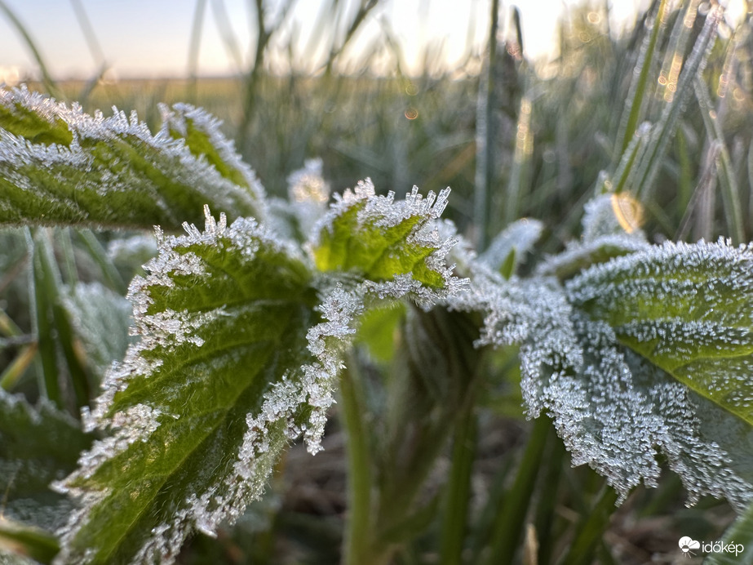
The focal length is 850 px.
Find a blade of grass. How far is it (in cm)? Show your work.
Location: (675, 105)
Edges: (638, 195), (718, 9)
Apparent span = √((718 − 638)² + (195 − 9)²) = 202 px
Physical span ≈ 5.0 cm
Distance = focal length × physical span / apparent span = 850 × 5.0 / 202 = 21.0 cm
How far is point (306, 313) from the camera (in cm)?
18.7
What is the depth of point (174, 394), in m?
0.16
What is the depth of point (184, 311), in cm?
16.7
